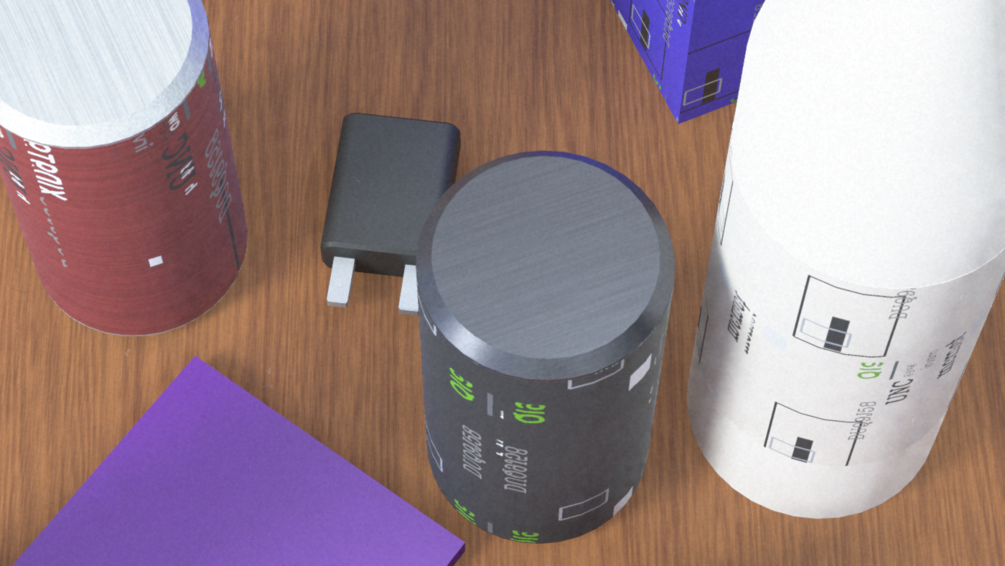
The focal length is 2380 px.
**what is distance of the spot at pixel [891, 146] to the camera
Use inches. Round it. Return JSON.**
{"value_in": 21}

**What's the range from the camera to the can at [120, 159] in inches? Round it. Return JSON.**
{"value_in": 25}

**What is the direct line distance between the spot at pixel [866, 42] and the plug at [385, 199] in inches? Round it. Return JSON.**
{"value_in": 10}

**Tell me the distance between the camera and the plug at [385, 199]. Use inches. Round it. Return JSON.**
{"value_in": 29}

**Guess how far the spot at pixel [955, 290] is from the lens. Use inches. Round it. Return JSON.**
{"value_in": 23}

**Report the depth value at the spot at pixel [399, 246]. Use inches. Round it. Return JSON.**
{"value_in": 28}

